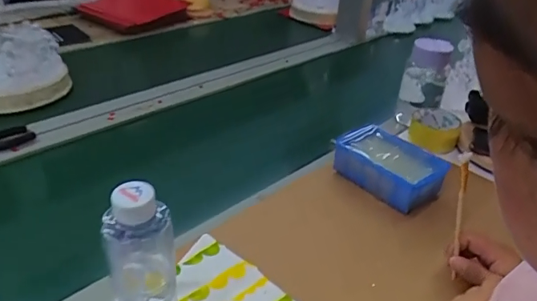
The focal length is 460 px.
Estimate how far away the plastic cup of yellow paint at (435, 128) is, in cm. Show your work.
Edge pixels: (408, 129), (460, 129)
Actual span: about 9.3 cm
Apparent span = 460 - 408 = 52 px
Depth = focal length * actual span / apparent span = 460 * 9.3 / 52 = 82.3 cm
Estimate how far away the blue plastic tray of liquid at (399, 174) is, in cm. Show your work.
Edge pixels: (335, 140), (437, 194)
Actual span: about 17.0 cm
Apparent span = sqrt((437 - 335)^2 + (194 - 140)^2) = 115 px
Depth = focal length * actual span / apparent span = 460 * 17.0 / 115 = 68.0 cm
